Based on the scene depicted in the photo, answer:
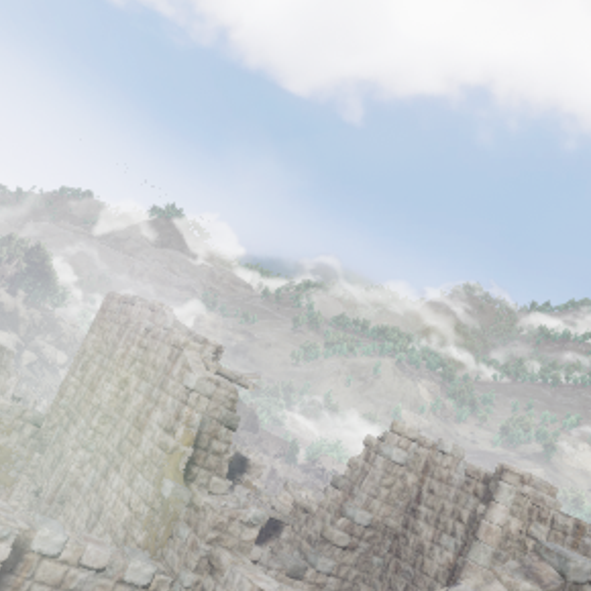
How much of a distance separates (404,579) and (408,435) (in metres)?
4.57

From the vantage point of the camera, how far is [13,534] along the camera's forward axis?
41.9 feet

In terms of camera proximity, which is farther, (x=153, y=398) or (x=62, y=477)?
(x=62, y=477)

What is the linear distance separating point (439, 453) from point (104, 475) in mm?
11493

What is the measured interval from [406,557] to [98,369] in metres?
13.3

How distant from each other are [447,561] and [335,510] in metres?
5.53

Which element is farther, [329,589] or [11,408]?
[11,408]

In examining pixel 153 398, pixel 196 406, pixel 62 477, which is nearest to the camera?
pixel 196 406

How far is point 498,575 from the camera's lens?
558 inches

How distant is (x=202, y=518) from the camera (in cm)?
1558

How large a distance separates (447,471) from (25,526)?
48.5 feet

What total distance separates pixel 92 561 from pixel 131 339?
35.8 ft

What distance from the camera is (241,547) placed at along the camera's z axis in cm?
1570

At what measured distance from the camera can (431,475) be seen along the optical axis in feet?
78.9

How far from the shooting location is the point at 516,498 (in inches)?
827

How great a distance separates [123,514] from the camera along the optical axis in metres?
19.3

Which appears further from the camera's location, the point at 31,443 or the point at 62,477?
the point at 31,443

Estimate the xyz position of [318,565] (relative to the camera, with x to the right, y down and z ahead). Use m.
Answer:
(0.56, 8.85, 22.84)

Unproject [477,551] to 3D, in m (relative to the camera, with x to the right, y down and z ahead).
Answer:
(5.12, 7.40, 20.80)

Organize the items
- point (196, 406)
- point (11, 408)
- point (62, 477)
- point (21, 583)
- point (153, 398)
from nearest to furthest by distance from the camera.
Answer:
point (21, 583) → point (196, 406) → point (153, 398) → point (62, 477) → point (11, 408)

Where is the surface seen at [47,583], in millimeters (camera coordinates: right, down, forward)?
(-5205, 5937, 13605)

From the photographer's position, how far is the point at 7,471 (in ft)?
86.5

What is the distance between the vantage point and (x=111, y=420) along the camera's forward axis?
2301cm
